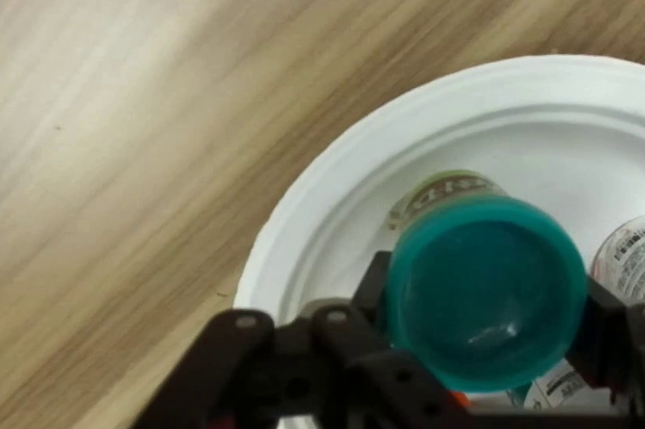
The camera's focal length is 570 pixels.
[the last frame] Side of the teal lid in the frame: right.
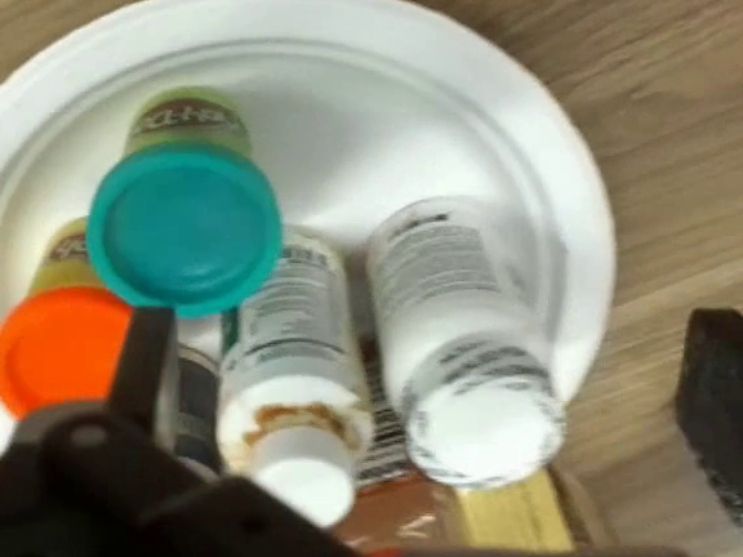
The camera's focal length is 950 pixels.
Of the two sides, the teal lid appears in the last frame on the left.
